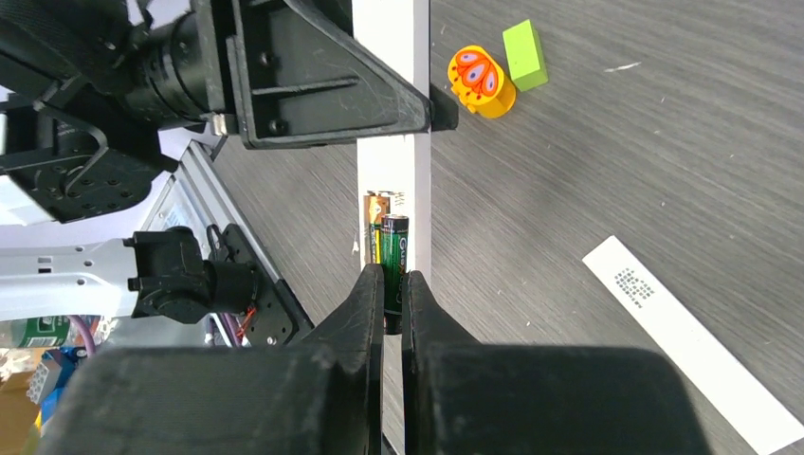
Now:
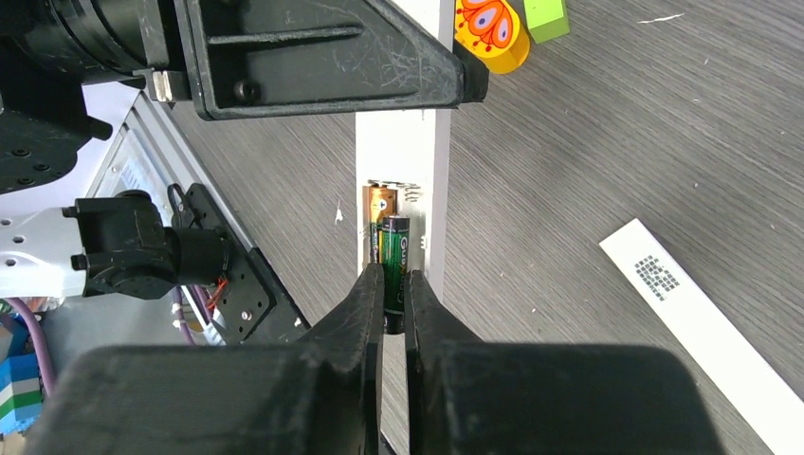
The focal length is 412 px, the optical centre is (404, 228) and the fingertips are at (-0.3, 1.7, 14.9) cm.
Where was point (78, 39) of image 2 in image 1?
[162, 96]
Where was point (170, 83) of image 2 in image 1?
[225, 122]
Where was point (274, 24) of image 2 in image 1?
[297, 78]
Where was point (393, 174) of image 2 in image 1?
[384, 186]
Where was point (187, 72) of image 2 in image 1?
[236, 114]
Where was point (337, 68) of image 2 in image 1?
[341, 108]
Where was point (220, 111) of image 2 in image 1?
[258, 141]
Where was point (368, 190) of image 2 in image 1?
[367, 198]
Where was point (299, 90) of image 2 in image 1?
[314, 124]
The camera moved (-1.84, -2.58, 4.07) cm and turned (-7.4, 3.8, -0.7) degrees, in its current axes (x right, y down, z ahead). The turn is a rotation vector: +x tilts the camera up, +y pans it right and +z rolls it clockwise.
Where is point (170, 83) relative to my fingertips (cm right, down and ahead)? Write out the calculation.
Same point in image 1: (225, 122)
Lens distortion: small
Corrected for the turn = (225, 122) rotated by (7.4, -3.8, 0.7) degrees = (184, 56)
Disparity in y = 56 − 83 = -27 px
Pixels from centre = 56 − 228 = -172 px
Depth = (focal length × move down − pixels from centre × move ahead) ÷ disparity = (412 × (-2.58) − (-172) × 4.07) ÷ (-27) = (-1062.96 − (-700.04)) ÷ (-27) = -362.92 ÷ (-27) = 13.4 cm
Right of the camera = (x − centre x) × depth ÷ focal length = (170 − 404) × 13.4 ÷ 412 = -7.6 cm
Down from the camera = (y − centre y) × depth ÷ focal length = (83 − 228) × 13.4 ÷ 412 = -4.7 cm
Offset = (right, down, depth) − fingertips = (-7.6, -4.7, 13.4) − (-0.3, 1.7, 14.9) = (-7.3, -6.4, -1.5) cm
Between the fingers? no
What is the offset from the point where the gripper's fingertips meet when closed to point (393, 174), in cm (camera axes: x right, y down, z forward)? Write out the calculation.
Same point in image 1: (384, 186)
Lens distortion: small
Corrected for the turn = (384, 186) rotated by (7.4, -3.8, 0.7) degrees = (357, 130)
Disparity in y = 130 − 174 = -44 px
Pixels from centre = 130 − 228 = -98 px
Depth = (focal length × move down − pixels from centre × move ahead) ÷ disparity = (412 × (-2.58) − (-98) × 4.07) ÷ (-44) = (-1062.96 − (-398.86)) ÷ (-44) = -664.1 ÷ (-44) = 15.1 cm
Right of the camera = (x − centre x) × depth ÷ focal length = (393 − 404) × 15.1 ÷ 412 = -0.4 cm
Down from the camera = (y − centre y) × depth ÷ focal length = (174 − 228) × 15.1 ÷ 412 = -2.0 cm
Offset = (right, down, depth) − fingertips = (-0.4, -2.0, 15.1) − (-0.3, 1.7, 14.9) = (-0.1, -3.7, 0.2) cm
Between the fingers? no
